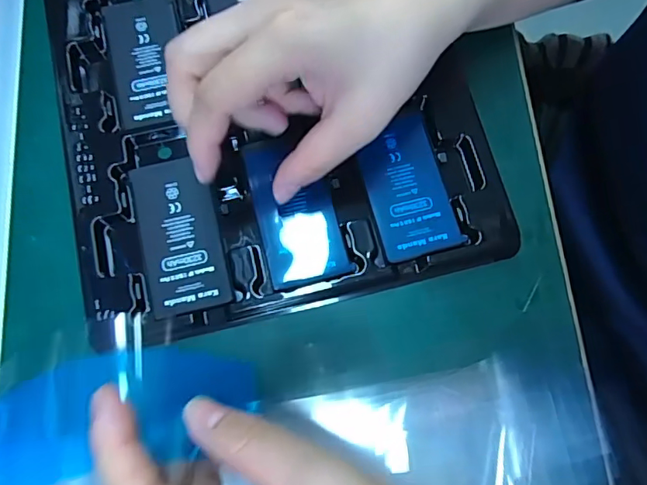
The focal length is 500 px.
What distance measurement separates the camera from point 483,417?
258 mm

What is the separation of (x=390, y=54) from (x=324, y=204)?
3.46 inches

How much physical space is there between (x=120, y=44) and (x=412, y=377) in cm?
25.3

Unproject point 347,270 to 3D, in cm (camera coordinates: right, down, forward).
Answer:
(1.3, 1.5, 26.5)

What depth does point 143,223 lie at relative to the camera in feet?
0.896

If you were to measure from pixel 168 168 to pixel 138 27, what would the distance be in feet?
0.305

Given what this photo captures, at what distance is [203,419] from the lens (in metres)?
0.184

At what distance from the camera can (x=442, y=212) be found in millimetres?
274

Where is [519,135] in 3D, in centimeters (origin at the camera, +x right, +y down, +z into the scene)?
(11.6, -6.4, 29.8)

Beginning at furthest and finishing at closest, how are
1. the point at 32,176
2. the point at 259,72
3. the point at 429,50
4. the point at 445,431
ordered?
the point at 32,176
the point at 445,431
the point at 429,50
the point at 259,72

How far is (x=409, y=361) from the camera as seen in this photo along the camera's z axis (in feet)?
0.859

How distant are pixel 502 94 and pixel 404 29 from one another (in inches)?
4.09

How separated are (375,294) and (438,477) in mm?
96

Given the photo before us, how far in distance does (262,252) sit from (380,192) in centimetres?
7.3

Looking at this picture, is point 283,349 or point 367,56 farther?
point 283,349

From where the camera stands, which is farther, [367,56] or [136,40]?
[136,40]

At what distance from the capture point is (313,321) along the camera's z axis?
26.8cm

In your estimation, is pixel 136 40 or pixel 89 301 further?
pixel 136 40

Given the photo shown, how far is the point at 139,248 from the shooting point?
0.271m

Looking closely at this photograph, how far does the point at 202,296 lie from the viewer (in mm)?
261

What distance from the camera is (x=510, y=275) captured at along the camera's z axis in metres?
0.272

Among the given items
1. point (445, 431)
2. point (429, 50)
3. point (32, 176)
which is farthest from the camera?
point (32, 176)

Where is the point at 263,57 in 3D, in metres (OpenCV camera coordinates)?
(-0.024, -0.074, 0.202)
